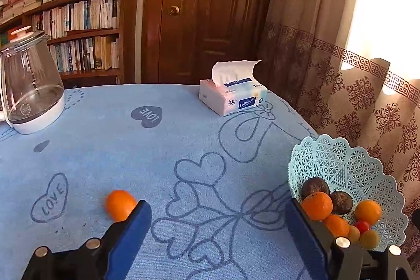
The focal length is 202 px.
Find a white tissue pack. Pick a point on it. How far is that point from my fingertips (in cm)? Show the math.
Where the fingertips would meet: at (217, 200), depth ≈ 13.1 cm
White tissue pack: at (232, 95), depth ≈ 38.2 cm
Ahead = object depth - fingertip depth = 38.2 - 13.1 = 25.1 cm
Right of the fingertips ≈ 2.9 cm
Down from the fingertips ≈ -13.6 cm
Distance = √(ahead² + right² + down²) = √(25.1² + 2.9² + (-13.6)²) = 28.7 cm
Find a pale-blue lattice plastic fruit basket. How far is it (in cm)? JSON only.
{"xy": [343, 160], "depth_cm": 29.7}
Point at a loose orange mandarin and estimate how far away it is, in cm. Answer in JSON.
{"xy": [119, 205], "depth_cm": 18.5}
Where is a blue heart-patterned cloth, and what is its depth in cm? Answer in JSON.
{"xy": [105, 144], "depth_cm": 28.6}
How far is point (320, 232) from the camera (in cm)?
7.7
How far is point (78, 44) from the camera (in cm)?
92.0
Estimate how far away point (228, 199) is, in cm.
24.9
